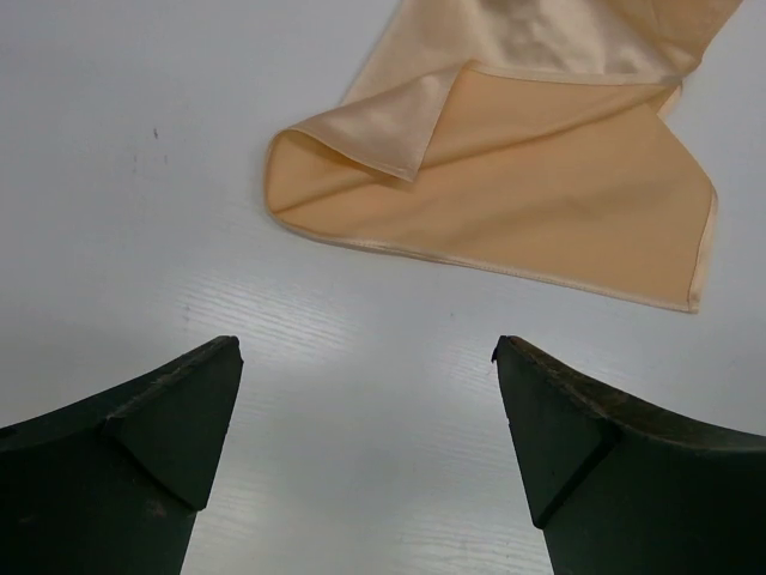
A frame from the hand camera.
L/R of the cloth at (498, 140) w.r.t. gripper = right
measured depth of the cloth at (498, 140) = 35.3 cm
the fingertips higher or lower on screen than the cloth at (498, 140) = lower
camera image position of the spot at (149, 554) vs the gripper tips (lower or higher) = lower
